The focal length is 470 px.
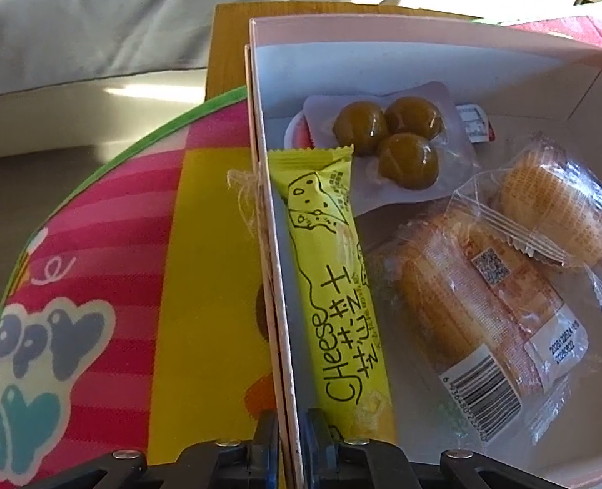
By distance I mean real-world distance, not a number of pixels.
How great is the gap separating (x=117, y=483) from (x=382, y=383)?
0.356 feet

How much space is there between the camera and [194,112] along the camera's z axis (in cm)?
25.4

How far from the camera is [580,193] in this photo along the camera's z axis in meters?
0.162

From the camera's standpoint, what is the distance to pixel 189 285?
0.660 ft

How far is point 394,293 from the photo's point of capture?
178 millimetres

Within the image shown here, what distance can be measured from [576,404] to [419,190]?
0.120m

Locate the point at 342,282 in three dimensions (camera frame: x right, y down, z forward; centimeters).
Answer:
(1.5, 1.3, 16.6)

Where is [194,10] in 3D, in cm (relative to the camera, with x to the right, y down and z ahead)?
(-13.9, -32.0, 56.4)

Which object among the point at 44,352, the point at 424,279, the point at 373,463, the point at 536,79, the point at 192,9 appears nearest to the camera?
the point at 373,463

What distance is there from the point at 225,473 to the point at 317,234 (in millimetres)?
99

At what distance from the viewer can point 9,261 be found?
775 millimetres

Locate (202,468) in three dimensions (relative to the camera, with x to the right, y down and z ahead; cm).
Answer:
(-1.9, 4.3, 8.1)

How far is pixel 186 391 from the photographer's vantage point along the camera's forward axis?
0.179 m

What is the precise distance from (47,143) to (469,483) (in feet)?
3.013

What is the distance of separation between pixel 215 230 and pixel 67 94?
0.627 m

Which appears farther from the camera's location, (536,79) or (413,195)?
(536,79)

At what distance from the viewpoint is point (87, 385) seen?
0.179m

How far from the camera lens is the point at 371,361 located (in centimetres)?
15.9

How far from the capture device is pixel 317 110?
0.218 metres

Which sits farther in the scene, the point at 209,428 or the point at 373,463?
the point at 209,428

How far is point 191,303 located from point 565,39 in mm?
229

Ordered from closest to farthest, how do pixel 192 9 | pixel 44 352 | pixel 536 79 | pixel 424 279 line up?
pixel 424 279 → pixel 44 352 → pixel 536 79 → pixel 192 9

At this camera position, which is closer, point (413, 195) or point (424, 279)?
point (424, 279)
